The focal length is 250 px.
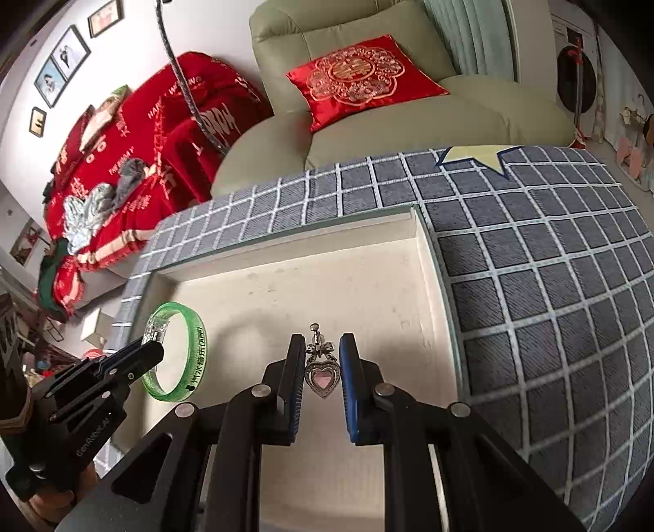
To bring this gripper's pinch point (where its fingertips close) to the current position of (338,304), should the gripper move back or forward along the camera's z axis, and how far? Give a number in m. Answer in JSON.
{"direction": "forward", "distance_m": 0.056}

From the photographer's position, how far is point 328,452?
0.426 ft

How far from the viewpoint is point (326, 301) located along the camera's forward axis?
7.44 inches

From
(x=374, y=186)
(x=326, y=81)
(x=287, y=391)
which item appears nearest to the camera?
(x=287, y=391)

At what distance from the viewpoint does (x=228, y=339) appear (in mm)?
200

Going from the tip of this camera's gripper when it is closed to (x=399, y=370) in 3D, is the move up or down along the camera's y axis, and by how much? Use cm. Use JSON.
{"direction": "down", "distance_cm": 2.0}

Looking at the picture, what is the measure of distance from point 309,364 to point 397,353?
6.5 cm

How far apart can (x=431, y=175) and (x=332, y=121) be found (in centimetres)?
49.0

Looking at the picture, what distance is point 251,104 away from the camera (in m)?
1.021

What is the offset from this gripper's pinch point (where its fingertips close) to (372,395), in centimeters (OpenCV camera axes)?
(1.6, 0.2, -5.3)

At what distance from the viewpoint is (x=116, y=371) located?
4.67 inches

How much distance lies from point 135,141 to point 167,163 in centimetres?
86.5

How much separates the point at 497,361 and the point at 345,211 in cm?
18.8

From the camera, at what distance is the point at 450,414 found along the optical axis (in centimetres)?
6.1

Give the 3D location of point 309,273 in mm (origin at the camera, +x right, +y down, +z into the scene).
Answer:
(-9, -5, 208)

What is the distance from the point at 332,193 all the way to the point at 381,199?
58 mm

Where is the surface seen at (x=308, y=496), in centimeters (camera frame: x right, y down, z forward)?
(-0.8, 13.8, 11.6)

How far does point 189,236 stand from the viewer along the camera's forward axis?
1.075 ft

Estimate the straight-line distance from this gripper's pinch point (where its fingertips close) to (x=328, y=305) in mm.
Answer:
60

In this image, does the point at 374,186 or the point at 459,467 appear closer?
the point at 459,467

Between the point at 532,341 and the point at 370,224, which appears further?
the point at 370,224

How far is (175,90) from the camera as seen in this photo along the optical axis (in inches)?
34.87

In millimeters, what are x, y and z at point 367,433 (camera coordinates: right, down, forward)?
(14, 45, 64)

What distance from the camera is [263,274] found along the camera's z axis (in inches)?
8.88

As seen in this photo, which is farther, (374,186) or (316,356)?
(374,186)

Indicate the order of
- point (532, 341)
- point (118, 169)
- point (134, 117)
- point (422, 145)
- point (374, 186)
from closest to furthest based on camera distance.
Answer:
point (532, 341) < point (374, 186) < point (422, 145) < point (134, 117) < point (118, 169)
